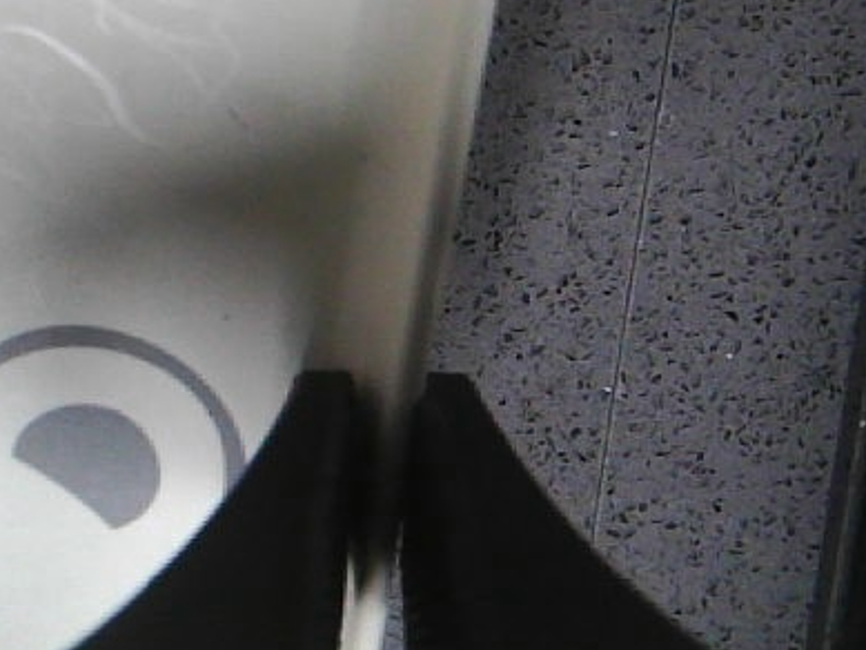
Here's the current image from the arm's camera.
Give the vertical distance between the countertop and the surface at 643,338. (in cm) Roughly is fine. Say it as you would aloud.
zero centimetres
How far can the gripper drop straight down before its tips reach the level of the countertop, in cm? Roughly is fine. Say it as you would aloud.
thirteen centimetres
